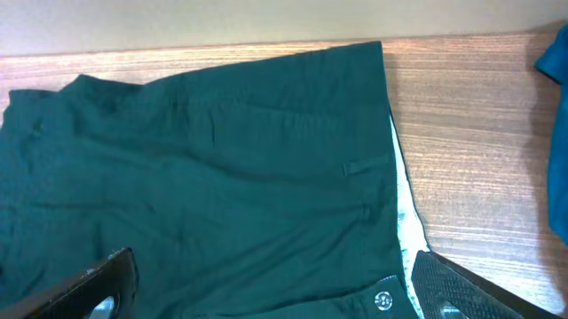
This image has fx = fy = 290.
- Turning the photo upside down by flipping it top to bottom, on which side would the small round button at [383, 299] appear, right or left?
- right
- Would you be wrong to say the blue garment at [553, 61] is in neither the centre nor the left of the picture?
- no
